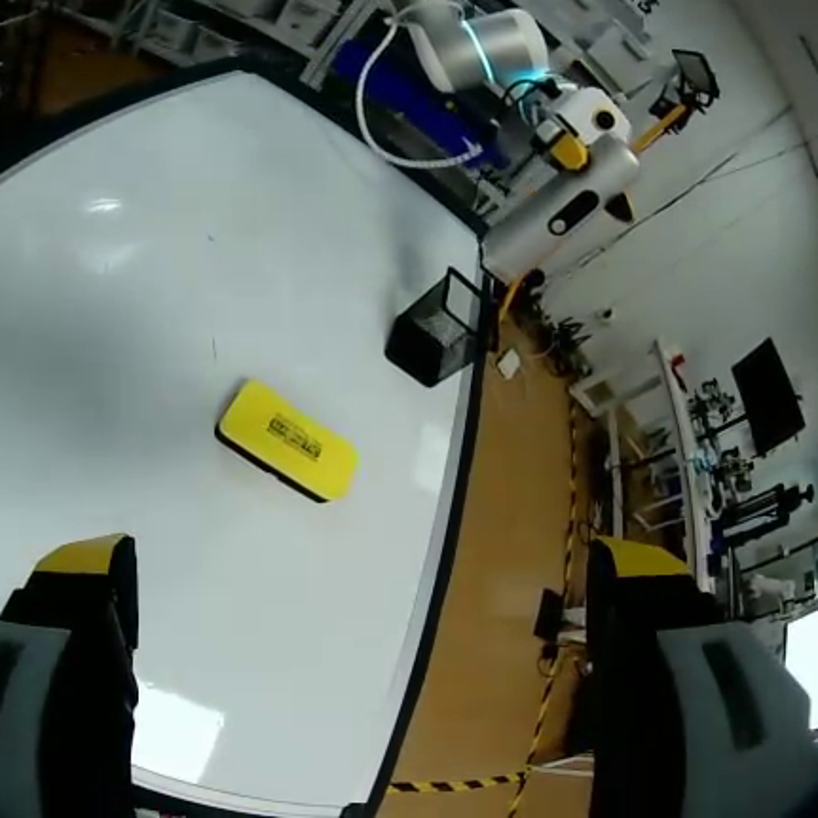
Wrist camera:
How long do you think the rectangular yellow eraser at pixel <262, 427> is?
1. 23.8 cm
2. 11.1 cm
2.
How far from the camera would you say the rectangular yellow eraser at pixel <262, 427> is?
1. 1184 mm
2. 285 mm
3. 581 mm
2.
